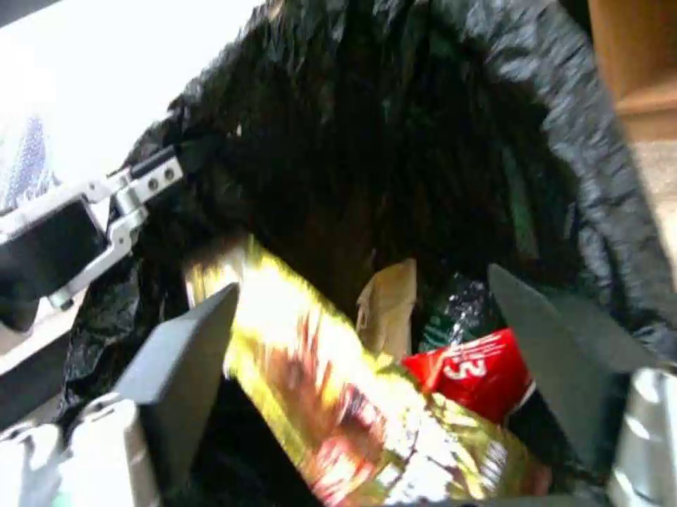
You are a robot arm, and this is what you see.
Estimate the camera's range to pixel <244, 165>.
about 26.7 cm
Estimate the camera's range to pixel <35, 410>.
about 62.9 cm
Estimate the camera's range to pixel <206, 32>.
about 58.8 cm
